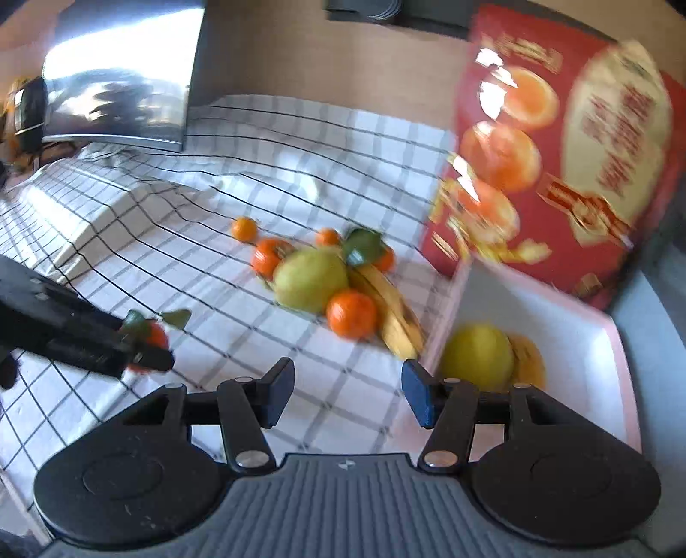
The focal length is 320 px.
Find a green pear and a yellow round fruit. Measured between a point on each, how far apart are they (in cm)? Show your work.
Green pear: at (311, 276), depth: about 27.7 cm
Yellow round fruit: at (477, 355), depth: about 22.2 cm
Difference across the image: about 14.2 cm
Depth difference = 27.7 - 22.2 = 5.5 cm
Total distance = sqrt(difference across the image^2 + depth difference^2) = sqrt(14.2^2 + 5.5^2) = 15.2 cm
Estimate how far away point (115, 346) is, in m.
0.136
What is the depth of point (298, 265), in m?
0.283
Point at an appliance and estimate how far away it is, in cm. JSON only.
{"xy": [118, 68], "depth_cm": 36.9}
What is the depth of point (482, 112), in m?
0.282
